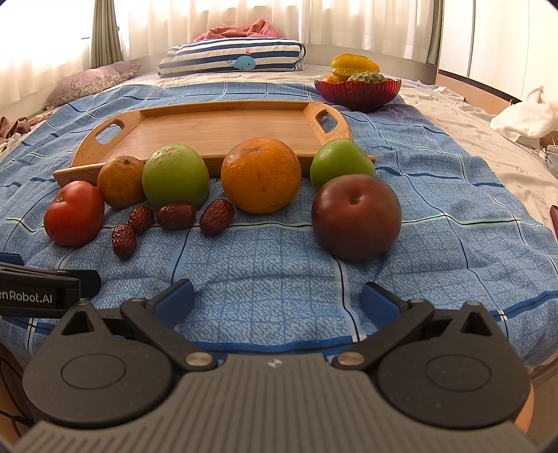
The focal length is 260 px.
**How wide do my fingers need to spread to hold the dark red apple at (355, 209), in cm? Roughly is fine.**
I'd say 6 cm.

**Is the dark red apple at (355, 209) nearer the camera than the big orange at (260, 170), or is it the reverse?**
It's the dark red apple.

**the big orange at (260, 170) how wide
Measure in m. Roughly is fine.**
0.06 m wide.

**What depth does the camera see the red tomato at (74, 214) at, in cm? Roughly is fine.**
I'd say 16 cm.

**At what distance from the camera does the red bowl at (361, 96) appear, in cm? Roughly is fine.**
Around 50 cm.

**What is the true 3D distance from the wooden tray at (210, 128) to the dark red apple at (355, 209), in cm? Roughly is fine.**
I'd say 29 cm.

